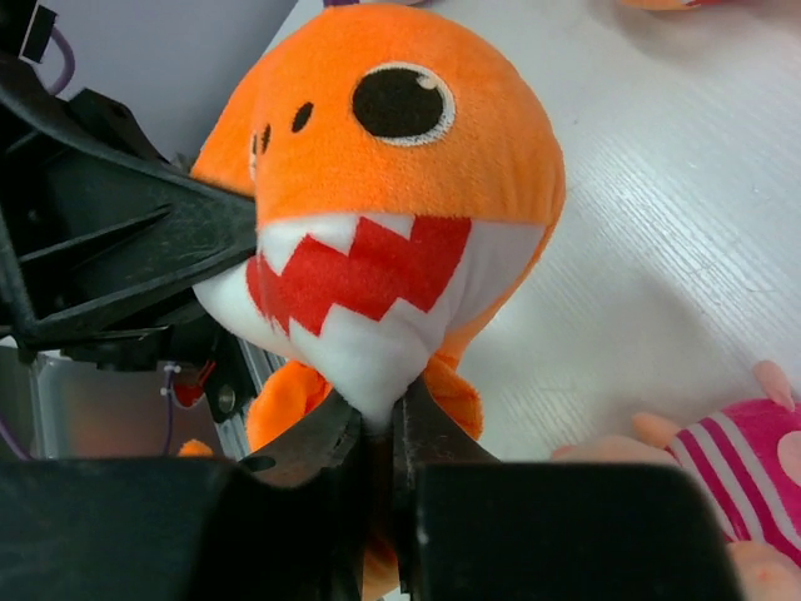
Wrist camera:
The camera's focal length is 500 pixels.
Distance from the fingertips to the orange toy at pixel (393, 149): 0.069 m.
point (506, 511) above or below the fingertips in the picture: Below.
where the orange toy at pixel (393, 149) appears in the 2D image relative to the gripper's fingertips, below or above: Above.
